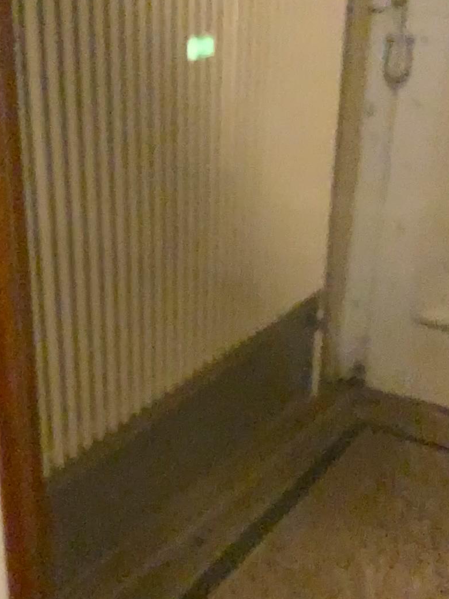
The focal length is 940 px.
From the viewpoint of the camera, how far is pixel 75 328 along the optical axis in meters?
1.85

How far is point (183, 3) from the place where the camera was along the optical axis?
201 cm

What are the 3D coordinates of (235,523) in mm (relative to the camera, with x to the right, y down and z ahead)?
(29, 598, 2473)

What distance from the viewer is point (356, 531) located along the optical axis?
8.05 feet

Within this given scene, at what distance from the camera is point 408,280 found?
122 inches

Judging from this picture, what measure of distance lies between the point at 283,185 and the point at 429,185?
0.61m

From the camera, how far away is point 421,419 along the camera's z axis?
3.02 m

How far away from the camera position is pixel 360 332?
319 centimetres

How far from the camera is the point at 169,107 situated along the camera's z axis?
2040mm

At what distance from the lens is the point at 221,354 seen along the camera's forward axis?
2559 mm

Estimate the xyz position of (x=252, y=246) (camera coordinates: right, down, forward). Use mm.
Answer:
(76, -142, 2541)

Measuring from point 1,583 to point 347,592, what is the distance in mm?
1471

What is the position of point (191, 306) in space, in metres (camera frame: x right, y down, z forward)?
(-0.08, 0.02, 2.31)

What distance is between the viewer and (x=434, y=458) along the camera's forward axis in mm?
2832
